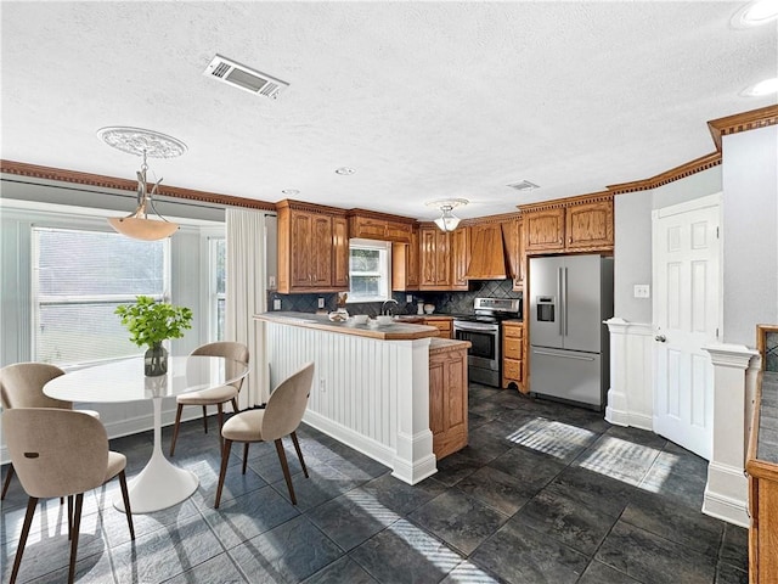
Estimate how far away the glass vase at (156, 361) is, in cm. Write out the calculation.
Endpoints: (156, 342), (156, 377)
Physical size ~ 23.8 cm
Size in the image = 377 - 342 = 35 px
Focal length ~ 380 px
Distance = focal length * physical size / size in the image = 380 * 23.8 / 35 = 258.4 cm
